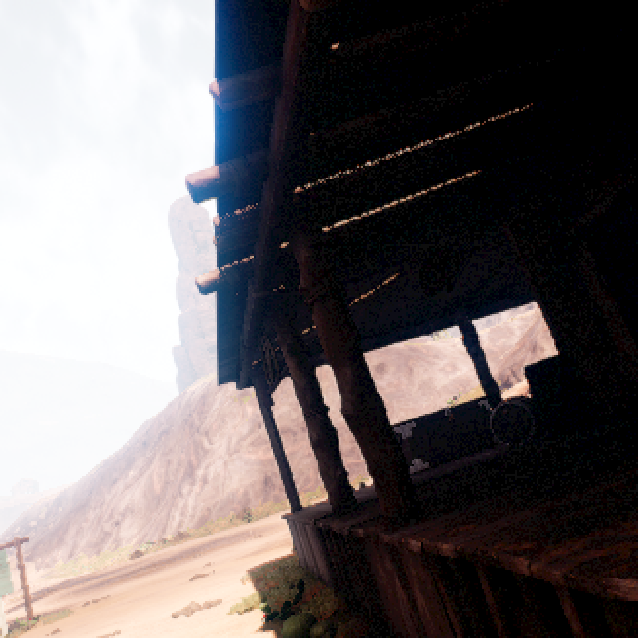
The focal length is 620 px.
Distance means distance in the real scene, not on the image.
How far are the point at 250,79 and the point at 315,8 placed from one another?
0.81 meters

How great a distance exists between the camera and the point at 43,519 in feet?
216

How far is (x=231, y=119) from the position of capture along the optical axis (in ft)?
12.5

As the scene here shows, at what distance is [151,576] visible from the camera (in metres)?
20.1

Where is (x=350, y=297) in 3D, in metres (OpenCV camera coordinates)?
(0.47, -0.35, 10.09)

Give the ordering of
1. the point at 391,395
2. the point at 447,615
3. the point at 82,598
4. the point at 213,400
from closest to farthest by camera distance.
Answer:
the point at 447,615
the point at 82,598
the point at 391,395
the point at 213,400

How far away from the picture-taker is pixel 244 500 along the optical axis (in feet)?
136

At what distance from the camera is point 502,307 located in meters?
13.2

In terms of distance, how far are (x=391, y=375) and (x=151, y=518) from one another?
2346cm

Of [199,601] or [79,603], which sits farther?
[79,603]

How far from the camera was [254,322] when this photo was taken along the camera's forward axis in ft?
24.6

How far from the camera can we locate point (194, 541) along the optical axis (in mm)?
34164

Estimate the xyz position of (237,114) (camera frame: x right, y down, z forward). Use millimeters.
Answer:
(-514, -1253, 3779)

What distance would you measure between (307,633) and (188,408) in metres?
58.5

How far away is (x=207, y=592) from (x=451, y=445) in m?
5.53

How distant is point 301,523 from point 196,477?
39.1 metres

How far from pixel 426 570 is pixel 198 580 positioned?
474 inches

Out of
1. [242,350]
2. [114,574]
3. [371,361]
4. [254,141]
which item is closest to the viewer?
[254,141]

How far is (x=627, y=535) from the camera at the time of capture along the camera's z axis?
2310 mm

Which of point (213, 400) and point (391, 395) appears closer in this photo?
point (391, 395)

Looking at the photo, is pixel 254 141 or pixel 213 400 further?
pixel 213 400

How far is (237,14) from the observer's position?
2.98 m

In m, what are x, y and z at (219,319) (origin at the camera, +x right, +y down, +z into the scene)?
(-1.28, 0.00, 7.80)
